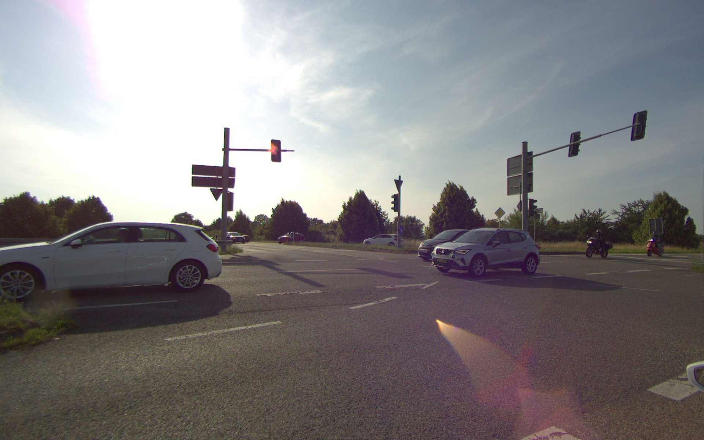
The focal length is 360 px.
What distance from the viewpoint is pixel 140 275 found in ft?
23.7

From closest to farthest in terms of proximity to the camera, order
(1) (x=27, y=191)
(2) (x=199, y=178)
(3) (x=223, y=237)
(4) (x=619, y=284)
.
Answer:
(3) (x=223, y=237), (4) (x=619, y=284), (2) (x=199, y=178), (1) (x=27, y=191)

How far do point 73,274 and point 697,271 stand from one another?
63.7 ft

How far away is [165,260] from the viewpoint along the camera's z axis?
24.4 feet

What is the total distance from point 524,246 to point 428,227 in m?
31.0

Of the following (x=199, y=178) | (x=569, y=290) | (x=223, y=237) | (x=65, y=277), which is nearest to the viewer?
(x=65, y=277)

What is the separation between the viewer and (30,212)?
3387 centimetres

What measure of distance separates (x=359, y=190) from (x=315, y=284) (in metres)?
44.8

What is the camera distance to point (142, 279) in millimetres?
7224

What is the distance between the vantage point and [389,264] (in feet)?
44.8

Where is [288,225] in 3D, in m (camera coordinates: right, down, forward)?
(-11.15, 0.42, 60.72)

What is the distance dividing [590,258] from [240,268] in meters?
18.3

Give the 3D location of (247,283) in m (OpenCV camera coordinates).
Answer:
(-2.50, 1.38, 8.46)

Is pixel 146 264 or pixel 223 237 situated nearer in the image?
pixel 146 264

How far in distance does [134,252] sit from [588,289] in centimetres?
1051

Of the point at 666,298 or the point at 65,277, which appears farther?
the point at 666,298

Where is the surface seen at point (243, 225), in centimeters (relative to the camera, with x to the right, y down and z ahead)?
(-2216, 51, 7208)

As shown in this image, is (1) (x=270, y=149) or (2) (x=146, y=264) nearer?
(2) (x=146, y=264)

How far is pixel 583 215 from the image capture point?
66.1m

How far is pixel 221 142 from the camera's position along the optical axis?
72.0ft

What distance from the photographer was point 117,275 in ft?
23.0

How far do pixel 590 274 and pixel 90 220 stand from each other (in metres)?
57.9

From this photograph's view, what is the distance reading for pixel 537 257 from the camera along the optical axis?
42.2ft
